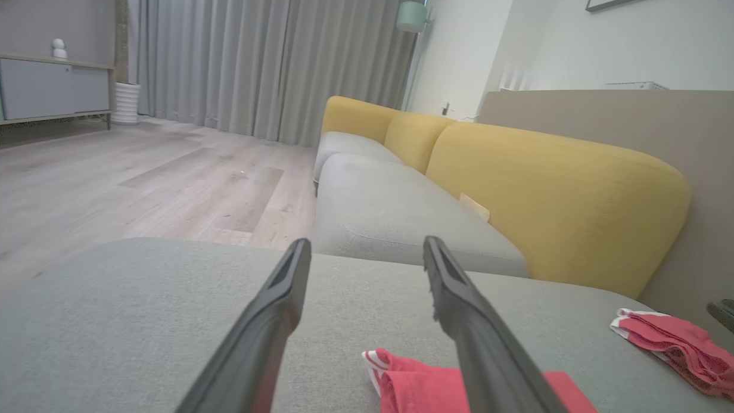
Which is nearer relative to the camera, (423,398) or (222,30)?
(423,398)

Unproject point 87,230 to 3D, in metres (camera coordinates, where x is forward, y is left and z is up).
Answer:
(1.020, 1.027, -0.086)

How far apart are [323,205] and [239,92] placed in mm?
3098

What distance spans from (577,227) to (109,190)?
1894mm

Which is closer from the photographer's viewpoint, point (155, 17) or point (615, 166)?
point (615, 166)

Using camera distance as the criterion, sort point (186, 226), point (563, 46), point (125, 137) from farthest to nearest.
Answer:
point (125, 137)
point (563, 46)
point (186, 226)

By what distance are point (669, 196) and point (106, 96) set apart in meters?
3.400

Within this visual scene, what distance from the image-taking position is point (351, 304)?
362 millimetres

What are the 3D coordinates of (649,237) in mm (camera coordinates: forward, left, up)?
(718, -720, -78)

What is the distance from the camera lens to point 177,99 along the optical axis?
3410 millimetres

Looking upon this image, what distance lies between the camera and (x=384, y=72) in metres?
3.674

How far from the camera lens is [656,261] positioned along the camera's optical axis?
2.483ft

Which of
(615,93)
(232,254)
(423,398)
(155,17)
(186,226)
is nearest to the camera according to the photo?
(423,398)

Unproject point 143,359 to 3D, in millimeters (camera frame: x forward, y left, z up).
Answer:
(235, 193, -131)

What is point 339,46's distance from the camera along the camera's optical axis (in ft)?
11.495

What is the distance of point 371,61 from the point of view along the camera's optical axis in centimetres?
361.0

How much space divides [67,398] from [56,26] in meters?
3.211

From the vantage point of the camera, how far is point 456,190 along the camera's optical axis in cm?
138.3

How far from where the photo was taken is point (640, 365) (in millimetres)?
369

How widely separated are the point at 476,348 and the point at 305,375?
238 millimetres

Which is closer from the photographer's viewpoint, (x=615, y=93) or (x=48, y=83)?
(x=615, y=93)

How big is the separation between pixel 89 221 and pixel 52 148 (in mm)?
1172

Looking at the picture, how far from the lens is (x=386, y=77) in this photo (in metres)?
3.697
